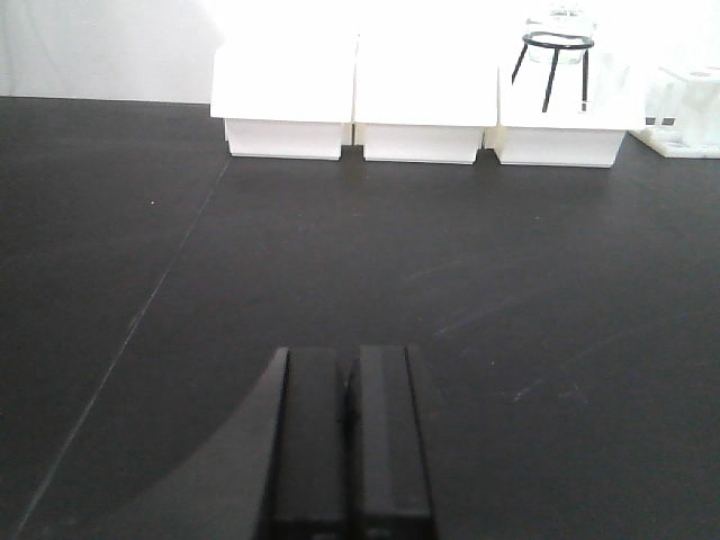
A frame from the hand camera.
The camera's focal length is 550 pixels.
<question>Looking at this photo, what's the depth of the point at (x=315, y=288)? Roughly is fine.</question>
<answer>42 cm</answer>
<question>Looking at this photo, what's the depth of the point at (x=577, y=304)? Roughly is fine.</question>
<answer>41 cm</answer>
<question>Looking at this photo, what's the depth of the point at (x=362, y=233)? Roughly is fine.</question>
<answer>50 cm</answer>
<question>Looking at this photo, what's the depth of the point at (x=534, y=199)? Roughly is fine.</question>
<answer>57 cm</answer>
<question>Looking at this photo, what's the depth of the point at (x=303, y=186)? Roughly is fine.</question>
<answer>58 cm</answer>
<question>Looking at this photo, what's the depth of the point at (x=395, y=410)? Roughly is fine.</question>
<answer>9 cm</answer>
